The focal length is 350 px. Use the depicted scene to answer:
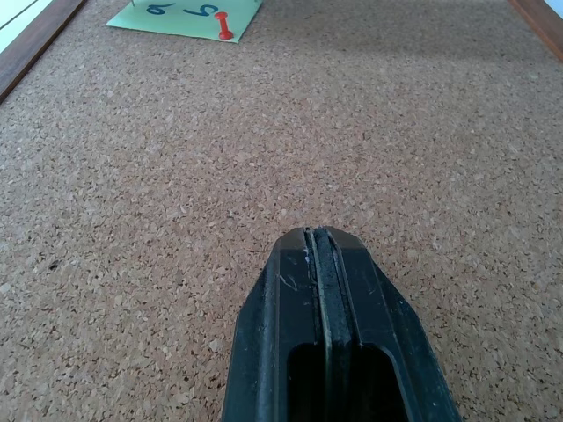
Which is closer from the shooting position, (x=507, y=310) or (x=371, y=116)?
(x=507, y=310)

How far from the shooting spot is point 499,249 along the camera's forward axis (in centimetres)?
10.9

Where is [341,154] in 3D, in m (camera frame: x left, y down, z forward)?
(-0.023, -0.023, 0.134)

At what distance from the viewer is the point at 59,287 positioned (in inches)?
3.95

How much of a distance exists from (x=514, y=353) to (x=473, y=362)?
0.038 feet

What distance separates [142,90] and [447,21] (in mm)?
174

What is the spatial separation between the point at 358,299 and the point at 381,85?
12.6cm

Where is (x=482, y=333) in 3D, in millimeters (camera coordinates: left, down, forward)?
(-54, 33, 94)

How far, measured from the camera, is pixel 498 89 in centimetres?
16.0

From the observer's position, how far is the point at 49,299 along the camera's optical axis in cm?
9.8

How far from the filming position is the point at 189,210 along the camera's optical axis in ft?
0.385

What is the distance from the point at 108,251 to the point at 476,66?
0.184 meters

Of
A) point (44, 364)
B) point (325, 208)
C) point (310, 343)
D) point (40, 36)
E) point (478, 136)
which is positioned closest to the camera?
point (310, 343)

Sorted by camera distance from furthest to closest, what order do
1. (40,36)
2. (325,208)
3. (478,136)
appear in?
(40,36) → (478,136) → (325,208)

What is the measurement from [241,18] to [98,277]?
0.537 feet

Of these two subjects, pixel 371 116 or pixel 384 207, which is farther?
pixel 371 116

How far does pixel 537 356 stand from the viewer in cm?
9.0

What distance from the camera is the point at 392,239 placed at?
0.111 metres

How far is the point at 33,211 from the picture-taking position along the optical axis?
0.117m

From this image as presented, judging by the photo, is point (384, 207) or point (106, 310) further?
point (384, 207)

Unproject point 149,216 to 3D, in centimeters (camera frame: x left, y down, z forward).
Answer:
(4.4, 0.1, 11.6)

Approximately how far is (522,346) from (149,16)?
23.1 centimetres

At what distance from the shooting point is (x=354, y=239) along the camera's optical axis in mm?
88
